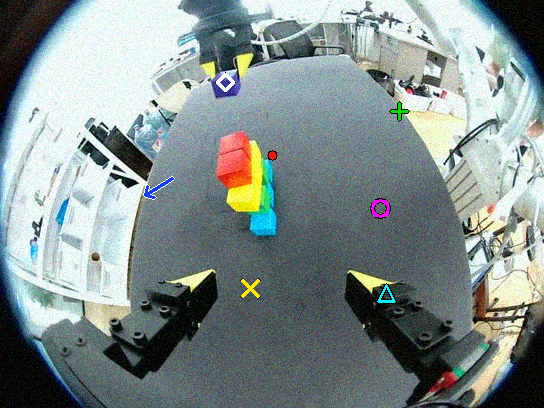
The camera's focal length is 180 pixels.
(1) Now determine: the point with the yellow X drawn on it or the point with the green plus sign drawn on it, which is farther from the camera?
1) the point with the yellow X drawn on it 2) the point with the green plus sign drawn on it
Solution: 2
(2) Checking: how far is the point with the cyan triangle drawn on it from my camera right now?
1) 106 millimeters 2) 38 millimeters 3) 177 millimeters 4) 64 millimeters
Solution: 4
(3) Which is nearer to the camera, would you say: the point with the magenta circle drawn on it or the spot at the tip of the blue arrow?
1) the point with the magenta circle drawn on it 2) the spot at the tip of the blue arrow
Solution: 1
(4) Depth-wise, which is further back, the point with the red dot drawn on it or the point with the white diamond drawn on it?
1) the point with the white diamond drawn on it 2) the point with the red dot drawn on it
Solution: 2
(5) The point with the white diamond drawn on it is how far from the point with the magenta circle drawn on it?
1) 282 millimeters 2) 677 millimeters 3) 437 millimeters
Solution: 1
